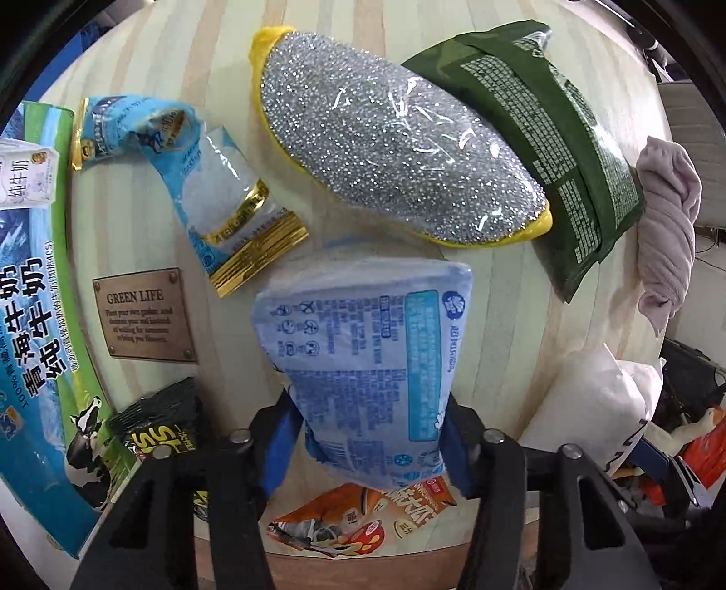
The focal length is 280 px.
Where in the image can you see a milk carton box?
[32, 318]

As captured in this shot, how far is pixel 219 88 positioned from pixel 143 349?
125mm

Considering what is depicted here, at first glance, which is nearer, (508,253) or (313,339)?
(313,339)

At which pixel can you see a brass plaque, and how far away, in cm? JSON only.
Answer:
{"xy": [145, 316], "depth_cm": 10.1}

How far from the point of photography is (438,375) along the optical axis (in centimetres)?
7.6

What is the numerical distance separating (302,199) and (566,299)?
12.7cm

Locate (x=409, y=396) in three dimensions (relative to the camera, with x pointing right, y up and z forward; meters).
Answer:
(0.013, -0.026, 0.079)

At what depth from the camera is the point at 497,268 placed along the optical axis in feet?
0.345

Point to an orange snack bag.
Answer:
(363, 518)

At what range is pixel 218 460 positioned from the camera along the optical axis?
6.1cm

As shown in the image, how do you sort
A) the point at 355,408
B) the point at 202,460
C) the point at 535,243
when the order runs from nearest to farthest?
the point at 202,460 → the point at 355,408 → the point at 535,243

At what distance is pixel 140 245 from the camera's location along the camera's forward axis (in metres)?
0.091

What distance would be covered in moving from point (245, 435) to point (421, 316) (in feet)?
0.205

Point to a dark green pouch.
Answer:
[545, 150]

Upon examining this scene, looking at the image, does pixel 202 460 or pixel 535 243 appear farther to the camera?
pixel 535 243

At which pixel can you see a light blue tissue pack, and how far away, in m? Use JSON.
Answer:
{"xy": [363, 363], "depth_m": 0.077}

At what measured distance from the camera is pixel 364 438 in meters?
0.086

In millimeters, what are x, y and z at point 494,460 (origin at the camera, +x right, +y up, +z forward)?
(35, -42, 62)

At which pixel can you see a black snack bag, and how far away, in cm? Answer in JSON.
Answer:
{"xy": [159, 427], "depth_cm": 11.2}

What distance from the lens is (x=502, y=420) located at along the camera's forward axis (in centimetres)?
12.9

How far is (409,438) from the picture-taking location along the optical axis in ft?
0.276

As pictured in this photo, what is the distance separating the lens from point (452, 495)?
0.475 feet
